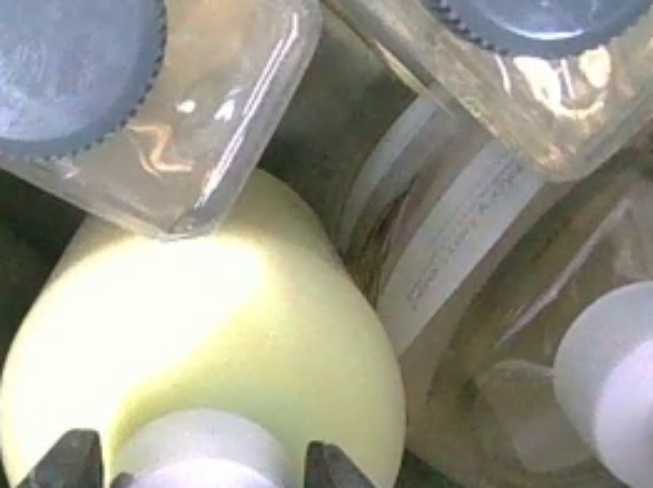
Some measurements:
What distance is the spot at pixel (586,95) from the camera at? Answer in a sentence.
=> The distance between the lens and the spot at pixel (586,95) is 0.153 m.
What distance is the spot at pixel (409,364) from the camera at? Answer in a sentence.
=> The distance between the lens and the spot at pixel (409,364) is 0.205 m.
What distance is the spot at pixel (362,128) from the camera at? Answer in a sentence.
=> The distance between the lens and the spot at pixel (362,128) is 0.311 m.
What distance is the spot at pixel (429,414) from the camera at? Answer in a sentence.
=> The distance between the lens and the spot at pixel (429,414) is 0.204 m.
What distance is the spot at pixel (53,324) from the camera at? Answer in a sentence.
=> The distance between the lens and the spot at pixel (53,324) is 0.162 m.
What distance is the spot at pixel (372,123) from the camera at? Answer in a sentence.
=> The distance between the lens and the spot at pixel (372,123) is 0.310 m.
